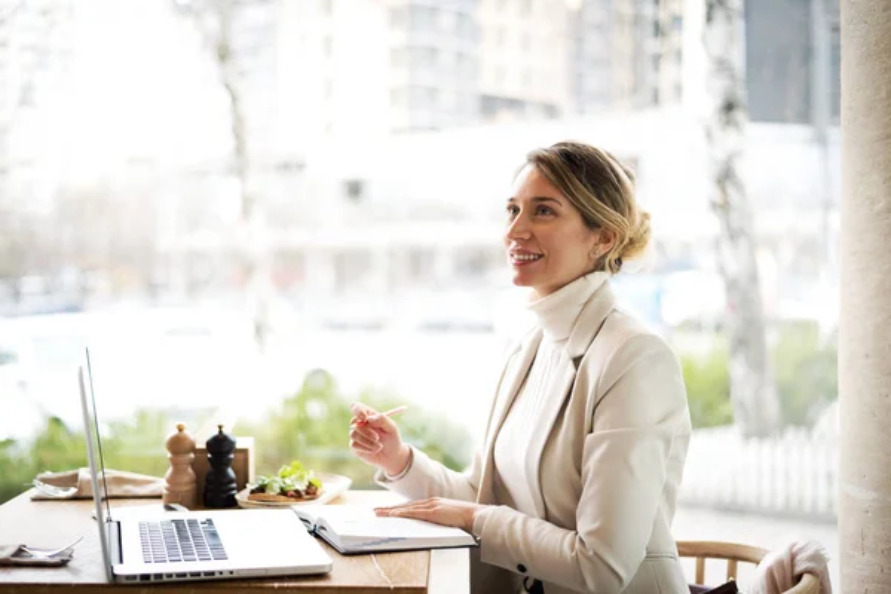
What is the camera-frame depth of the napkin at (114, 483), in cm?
260.0
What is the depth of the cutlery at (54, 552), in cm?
202.5
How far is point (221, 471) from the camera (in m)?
2.473
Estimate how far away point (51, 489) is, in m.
2.561
